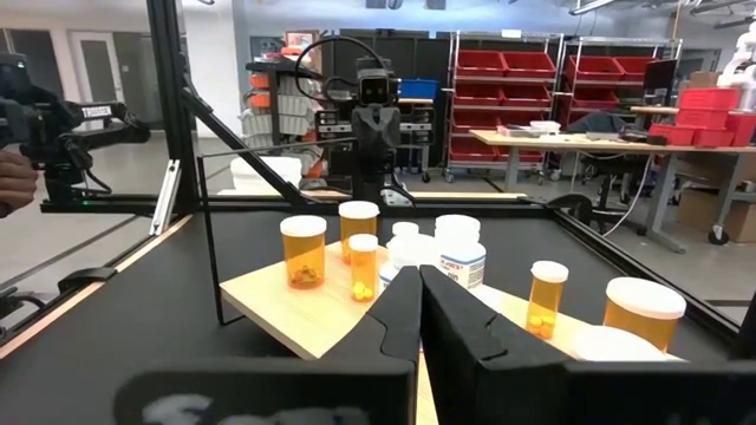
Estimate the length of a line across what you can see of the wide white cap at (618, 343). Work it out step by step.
Real span ≈ 4.0 cm
Edges: (573, 343), (650, 343)
Apparent span = 650 − 573 = 77 px
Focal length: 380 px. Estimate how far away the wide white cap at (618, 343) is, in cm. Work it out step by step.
Distance from the camera = focal length × real span / apparent span = 380 × 4.0 / 77 = 19.7 cm
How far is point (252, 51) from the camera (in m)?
4.58
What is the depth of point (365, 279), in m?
0.36
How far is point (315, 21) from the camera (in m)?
4.52
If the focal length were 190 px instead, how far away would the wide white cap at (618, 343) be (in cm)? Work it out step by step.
Distance from the camera = focal length × real span / apparent span = 190 × 4.0 / 77 = 9.9 cm
